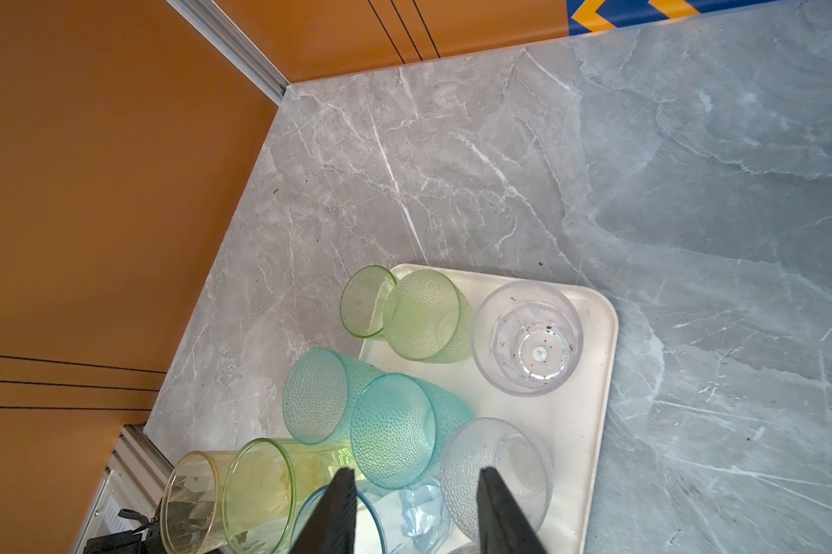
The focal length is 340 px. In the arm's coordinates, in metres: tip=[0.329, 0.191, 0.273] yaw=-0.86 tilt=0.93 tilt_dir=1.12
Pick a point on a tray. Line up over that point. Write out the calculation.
Tray: at (561, 415)
Going straight down, the gripper lands at: (529, 451)
Error right in the image ≈ 0.012 m
Error up in the image ≈ 0.024 m
Image right, in the arm's axes = (cos(yaw), sin(yaw)) = (cos(-0.86), sin(-0.86)) = (0.652, -0.758)
Image up, in the arm's axes = (-sin(yaw), cos(yaw)) = (0.758, 0.652)
Move = error right * image right + error up * image up = 0.012 * (0.652, -0.758) + 0.024 * (0.758, 0.652) = (0.026, 0.007) m
Goal = tip + move = (0.329, 0.191) + (0.026, 0.007) = (0.355, 0.198) m
Length of the move = sqrt(0.026^2 + 0.007^2) = 0.027 m
Lined up already (within 0.02 m)? 0.027 >= 0.02, so no
